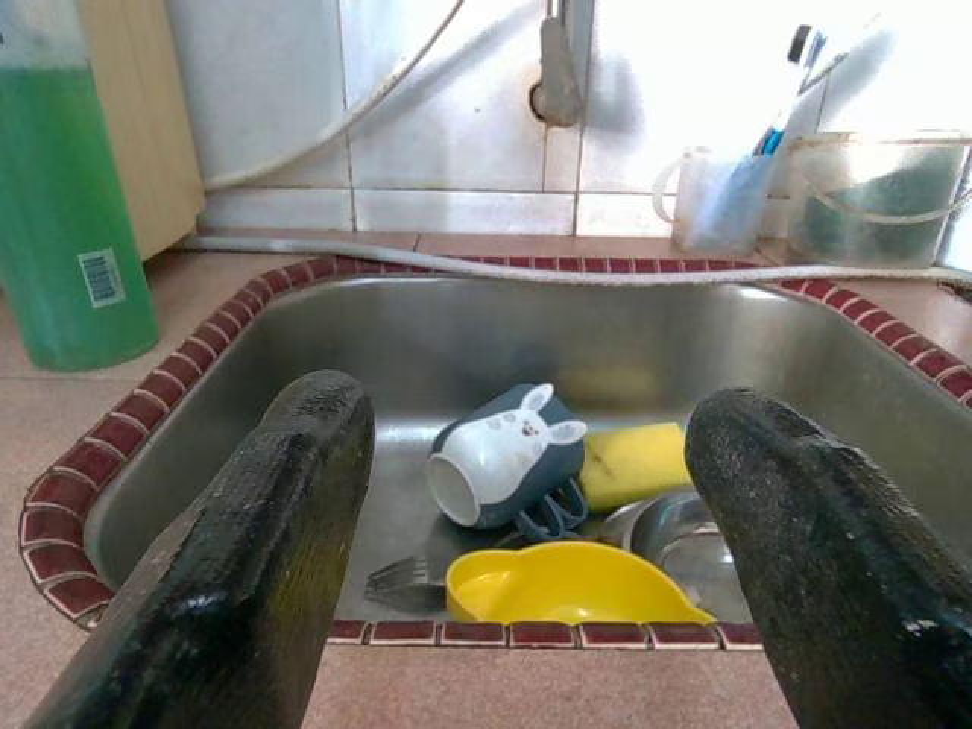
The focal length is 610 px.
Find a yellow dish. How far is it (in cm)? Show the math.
Location: (571, 583)
Opposite edges: (447, 582), (673, 582)
Size in pixels = 673 - 447 = 226 px
Physical size ≈ 11.7 cm
Depth = focal length · physical size / size in pixels = 610 · 11.7 / 226 = 31.6 cm
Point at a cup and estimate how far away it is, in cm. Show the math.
Location: (504, 463)
Opposite edges: (427, 464), (582, 461)
Size in pixels = √((582 - 427)² + (464 - 461)²) = 155 px
Physical size ≈ 11.1 cm
Depth = focal length · physical size / size in pixels = 610 · 11.1 / 155 = 43.7 cm
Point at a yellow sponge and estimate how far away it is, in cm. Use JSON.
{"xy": [632, 463], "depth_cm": 45.8}
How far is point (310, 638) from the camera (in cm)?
7.3
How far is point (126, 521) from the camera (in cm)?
23.3
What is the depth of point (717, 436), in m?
0.10
